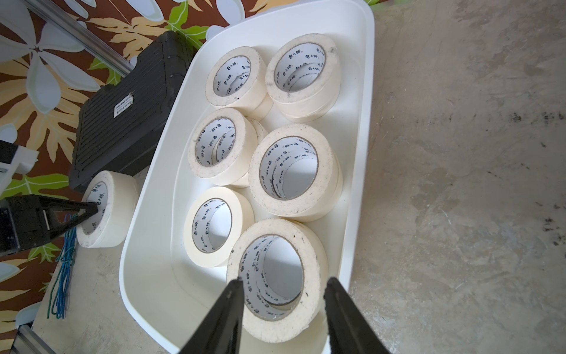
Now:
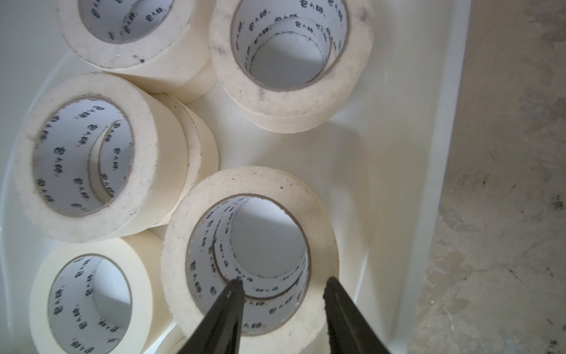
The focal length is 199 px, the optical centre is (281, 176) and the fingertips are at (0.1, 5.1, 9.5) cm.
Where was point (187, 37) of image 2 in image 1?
[256, 85]
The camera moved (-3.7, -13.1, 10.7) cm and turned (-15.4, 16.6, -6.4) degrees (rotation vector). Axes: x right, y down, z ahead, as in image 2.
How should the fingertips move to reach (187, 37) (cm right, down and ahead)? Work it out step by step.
In image 1: (256, 85)
Lens distortion: small, but non-square pixels can throw off triangulation
Depth ≈ 14.5 cm
Right of the camera ≈ -6.9 cm
Down from the camera ≈ -9.5 cm
Offset = (right, down, depth) − fingertips = (-6.9, -9.5, 14.5) − (0.1, 5.1, 9.5) = (-7.0, -14.6, 5.0) cm
Is that point where the fingertips would close? no
